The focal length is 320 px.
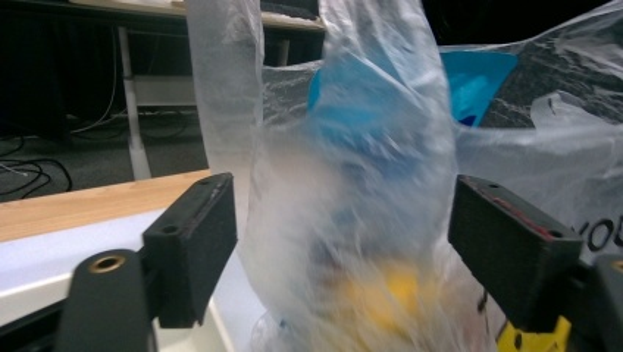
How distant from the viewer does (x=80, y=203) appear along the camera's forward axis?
1.276ft

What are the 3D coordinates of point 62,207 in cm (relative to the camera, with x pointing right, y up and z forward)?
(-29.7, -3.7, 37.7)

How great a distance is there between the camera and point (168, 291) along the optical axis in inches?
2.68

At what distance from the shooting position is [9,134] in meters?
1.46

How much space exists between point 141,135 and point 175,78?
16.15 inches

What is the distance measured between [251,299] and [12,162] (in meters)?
1.62

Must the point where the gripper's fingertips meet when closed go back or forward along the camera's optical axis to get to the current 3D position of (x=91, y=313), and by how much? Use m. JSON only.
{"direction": "back", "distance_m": 0.065}

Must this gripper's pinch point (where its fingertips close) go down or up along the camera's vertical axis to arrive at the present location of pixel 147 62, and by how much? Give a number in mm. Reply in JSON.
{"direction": "up", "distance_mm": 574}

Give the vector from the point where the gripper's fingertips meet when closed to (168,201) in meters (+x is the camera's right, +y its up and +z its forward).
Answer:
(-0.201, -0.026, 0.309)

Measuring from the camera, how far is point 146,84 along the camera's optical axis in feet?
4.78

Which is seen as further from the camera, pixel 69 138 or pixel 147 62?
pixel 147 62

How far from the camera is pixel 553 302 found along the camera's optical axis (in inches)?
2.69

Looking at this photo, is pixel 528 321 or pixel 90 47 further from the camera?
pixel 90 47

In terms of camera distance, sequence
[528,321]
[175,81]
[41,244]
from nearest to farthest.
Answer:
[528,321]
[41,244]
[175,81]

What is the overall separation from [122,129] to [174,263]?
6.472 feet

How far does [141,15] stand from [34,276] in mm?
831

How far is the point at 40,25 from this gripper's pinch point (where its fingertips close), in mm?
1488

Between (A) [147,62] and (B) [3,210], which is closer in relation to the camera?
(B) [3,210]

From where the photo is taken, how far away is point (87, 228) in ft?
1.15

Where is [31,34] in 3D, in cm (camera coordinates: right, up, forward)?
(-100.1, 50.8, 113.2)

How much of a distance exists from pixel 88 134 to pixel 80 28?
50.4 centimetres

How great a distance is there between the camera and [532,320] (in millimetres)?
70

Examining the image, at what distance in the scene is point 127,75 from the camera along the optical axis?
53.91 inches

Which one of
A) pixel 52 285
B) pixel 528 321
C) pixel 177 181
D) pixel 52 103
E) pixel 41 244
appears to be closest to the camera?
pixel 528 321

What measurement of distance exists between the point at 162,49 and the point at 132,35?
0.14 metres

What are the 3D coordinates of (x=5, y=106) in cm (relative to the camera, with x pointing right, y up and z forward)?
(-128.5, 29.5, 132.9)

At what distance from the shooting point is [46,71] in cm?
119.1
